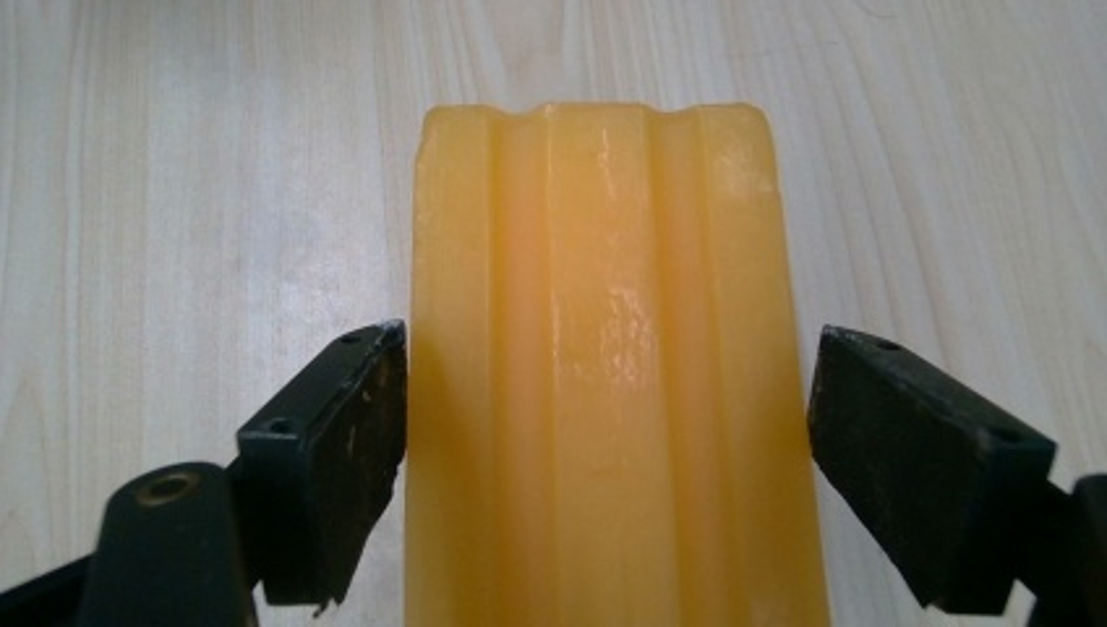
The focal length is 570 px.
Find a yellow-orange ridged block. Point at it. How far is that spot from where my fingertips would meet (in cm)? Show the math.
Where the fingertips would meet: at (597, 346), depth ~ 11.2 cm
Yellow-orange ridged block: at (612, 492), depth ~ 9.9 cm
Ahead = object depth - fingertip depth = 9.9 - 11.2 = -1.3 cm
Right of the fingertips ~ 0.2 cm
Down from the fingertips ~ 2.5 cm
Distance = sqrt(ahead**2 + right**2 + down**2) = sqrt((-1.3)**2 + 0.2**2 + 2.5**2) = 2.8 cm
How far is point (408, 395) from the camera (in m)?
0.089
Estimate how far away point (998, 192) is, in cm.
20.4
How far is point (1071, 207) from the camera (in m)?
0.203
